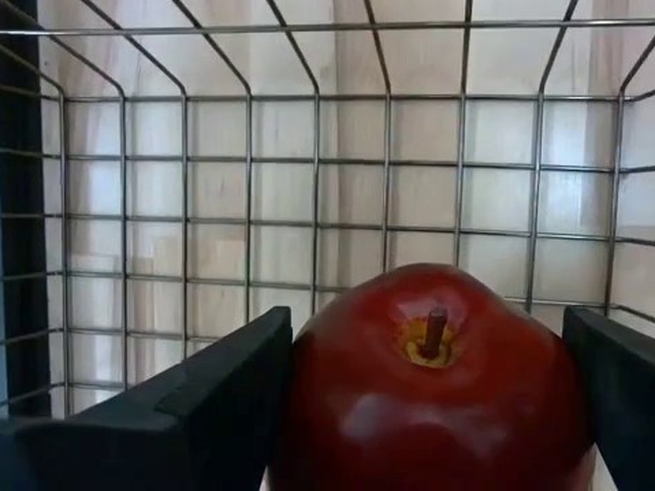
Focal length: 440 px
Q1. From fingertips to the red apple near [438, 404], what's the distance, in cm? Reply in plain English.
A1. approx 3.2cm

